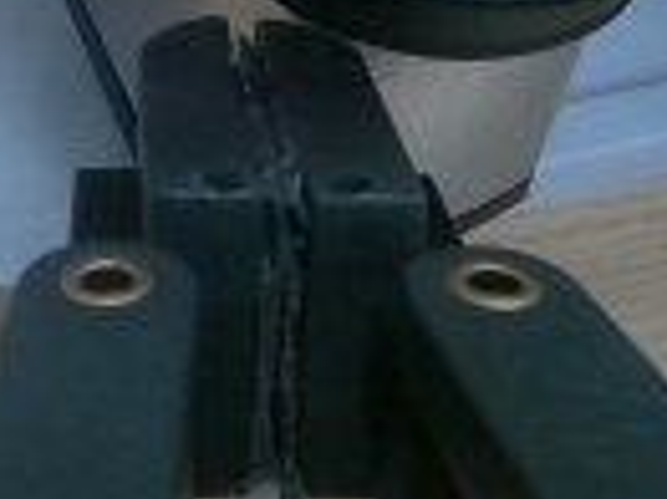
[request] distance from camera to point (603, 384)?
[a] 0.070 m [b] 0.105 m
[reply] [a] 0.070 m
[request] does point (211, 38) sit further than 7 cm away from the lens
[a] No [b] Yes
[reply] [b] Yes
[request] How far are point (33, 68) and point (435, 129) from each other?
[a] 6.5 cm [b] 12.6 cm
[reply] [a] 6.5 cm
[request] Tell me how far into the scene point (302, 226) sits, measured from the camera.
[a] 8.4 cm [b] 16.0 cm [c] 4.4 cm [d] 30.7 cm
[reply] [a] 8.4 cm
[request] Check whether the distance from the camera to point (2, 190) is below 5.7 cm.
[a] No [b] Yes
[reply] [a] No
